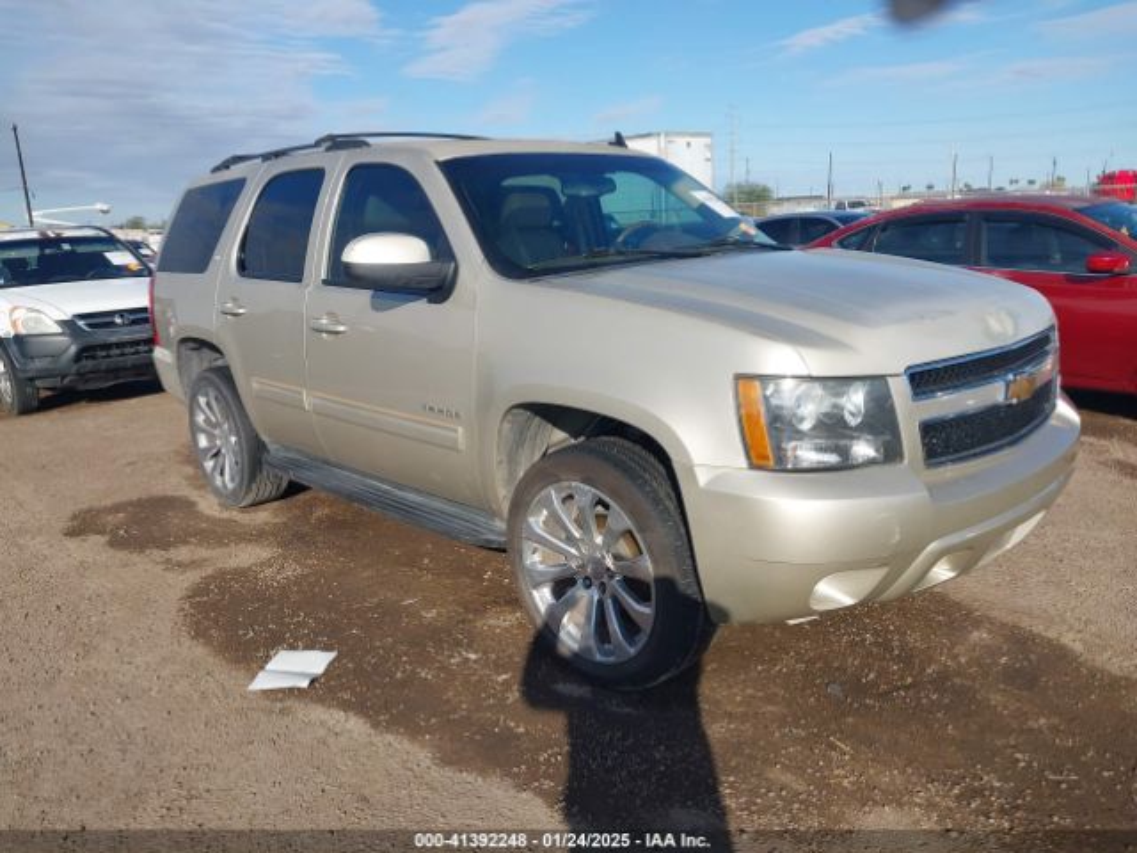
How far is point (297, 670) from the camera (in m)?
3.685
